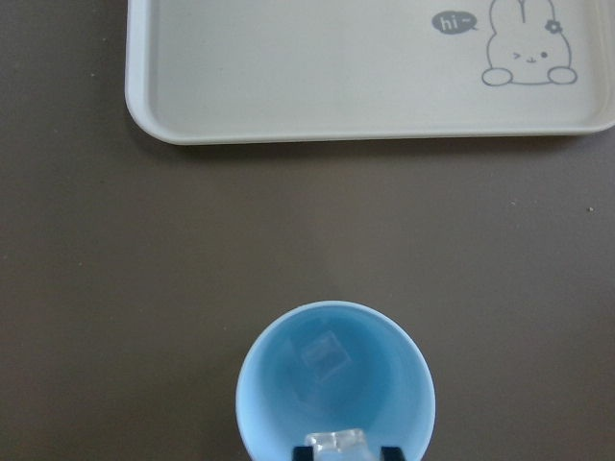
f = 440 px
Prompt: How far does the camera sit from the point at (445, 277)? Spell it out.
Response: Twenty-six centimetres.

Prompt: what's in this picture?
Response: a light blue cup and a pale tray with a winking bunny drawing sit on a dark surface, with part of a gripper showing at the bottom edge.

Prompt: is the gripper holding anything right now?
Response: a small clear or whitish object, it seems

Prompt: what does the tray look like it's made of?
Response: it looks like plastic.

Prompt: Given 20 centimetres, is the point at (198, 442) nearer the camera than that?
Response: No.

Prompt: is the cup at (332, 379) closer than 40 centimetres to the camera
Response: Yes.

